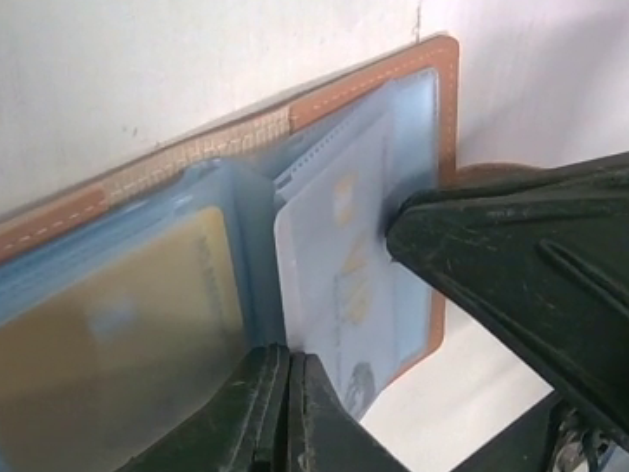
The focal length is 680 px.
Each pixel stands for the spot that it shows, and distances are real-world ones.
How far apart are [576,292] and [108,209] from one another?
10.2 cm

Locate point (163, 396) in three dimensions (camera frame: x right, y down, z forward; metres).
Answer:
(-0.033, 0.035, 0.148)

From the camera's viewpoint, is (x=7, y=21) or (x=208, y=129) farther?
(x=208, y=129)

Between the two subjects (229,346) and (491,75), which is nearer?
(229,346)

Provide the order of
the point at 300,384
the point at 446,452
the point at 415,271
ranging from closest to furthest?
the point at 300,384 < the point at 415,271 < the point at 446,452

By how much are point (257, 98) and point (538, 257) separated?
0.072m

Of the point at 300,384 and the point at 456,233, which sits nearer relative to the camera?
the point at 300,384

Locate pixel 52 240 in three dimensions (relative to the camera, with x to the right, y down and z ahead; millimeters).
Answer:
(-45, 1, 116)

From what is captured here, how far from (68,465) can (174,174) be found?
0.064m

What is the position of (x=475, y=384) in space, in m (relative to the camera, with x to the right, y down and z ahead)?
(0.065, 0.060, 0.271)

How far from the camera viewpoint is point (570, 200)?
0.149 meters

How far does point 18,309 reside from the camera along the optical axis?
114 millimetres

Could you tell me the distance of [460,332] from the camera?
0.242 metres

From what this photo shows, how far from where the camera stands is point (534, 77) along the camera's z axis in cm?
21.1

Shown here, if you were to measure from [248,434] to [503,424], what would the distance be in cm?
24.9

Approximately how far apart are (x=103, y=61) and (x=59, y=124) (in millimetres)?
13

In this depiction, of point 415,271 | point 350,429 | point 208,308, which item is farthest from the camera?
point 415,271

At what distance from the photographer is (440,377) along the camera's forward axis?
246 mm

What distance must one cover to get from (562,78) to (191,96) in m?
0.142

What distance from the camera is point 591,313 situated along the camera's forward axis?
5.94 inches

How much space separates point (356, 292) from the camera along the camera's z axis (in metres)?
0.176

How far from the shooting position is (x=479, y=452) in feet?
1.000

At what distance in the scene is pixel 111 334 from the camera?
0.430 ft
